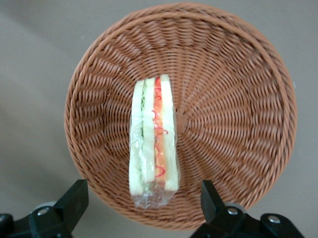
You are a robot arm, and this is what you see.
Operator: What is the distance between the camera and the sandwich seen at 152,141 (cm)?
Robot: 20.1 centimetres
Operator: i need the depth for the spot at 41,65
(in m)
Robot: 0.293 metres
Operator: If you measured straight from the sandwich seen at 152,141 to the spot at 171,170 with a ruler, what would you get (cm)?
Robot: 3.6 centimetres
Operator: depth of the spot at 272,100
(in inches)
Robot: 9.6 inches
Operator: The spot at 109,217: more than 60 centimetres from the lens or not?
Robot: Nope
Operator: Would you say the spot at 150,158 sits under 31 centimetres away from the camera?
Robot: Yep
